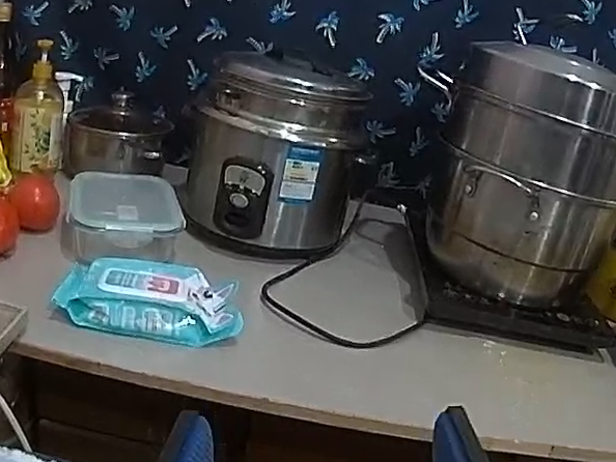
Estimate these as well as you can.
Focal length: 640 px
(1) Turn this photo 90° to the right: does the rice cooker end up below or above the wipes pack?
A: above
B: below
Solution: B
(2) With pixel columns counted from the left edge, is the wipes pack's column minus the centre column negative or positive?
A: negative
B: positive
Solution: A
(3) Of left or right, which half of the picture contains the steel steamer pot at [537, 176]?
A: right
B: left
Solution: A
